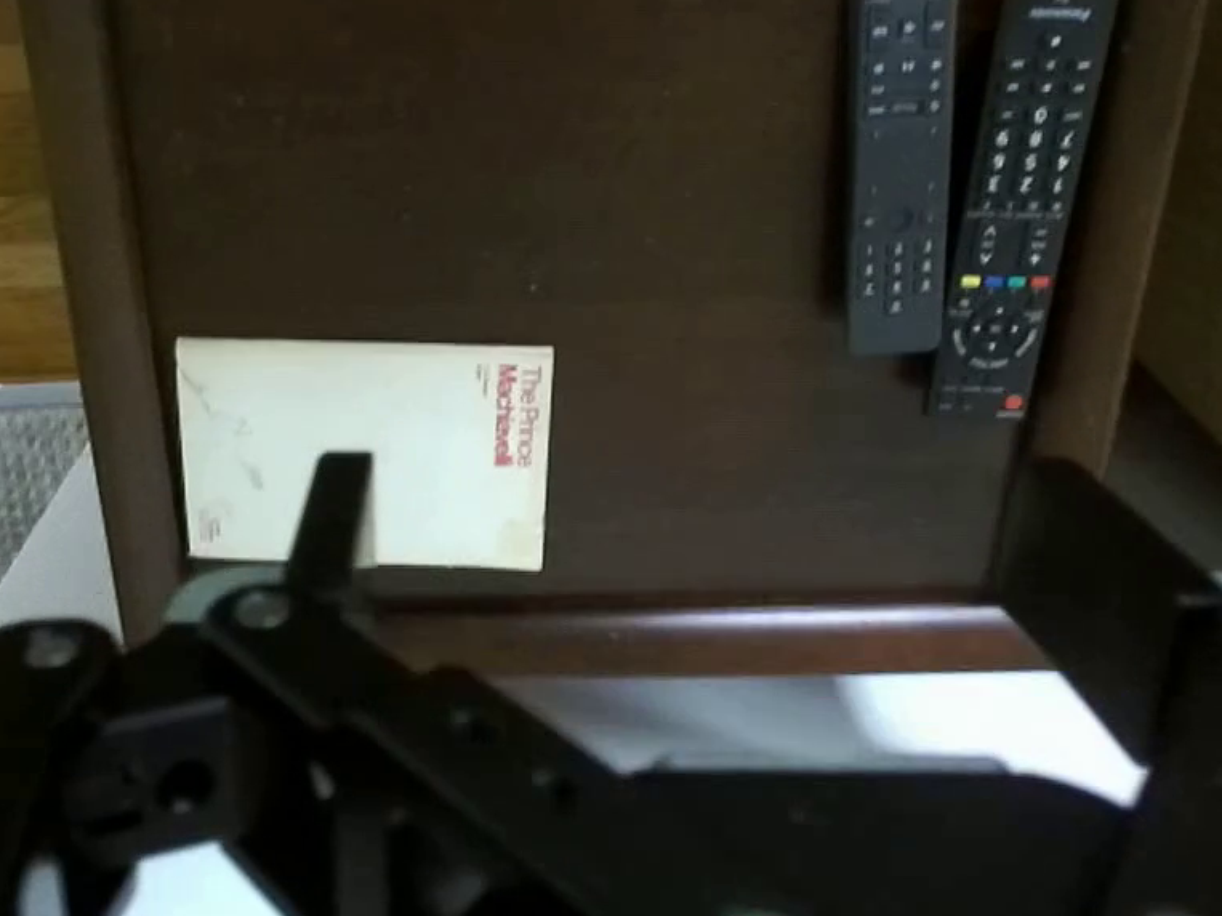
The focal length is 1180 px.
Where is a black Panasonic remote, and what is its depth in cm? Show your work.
Position in the image: (1056, 24)
Endpoints: (968, 185), (1072, 206)
Size in the image = sqrt((1072 - 968)**2 + (206 - 185)**2) = 106 px
True size ~ 4.9 cm
Distance = focal length * true size / size in the image = 1180 * 4.9 / 106 = 54.5 cm
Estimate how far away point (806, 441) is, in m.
0.609
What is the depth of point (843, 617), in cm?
64.4
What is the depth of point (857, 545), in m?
0.635
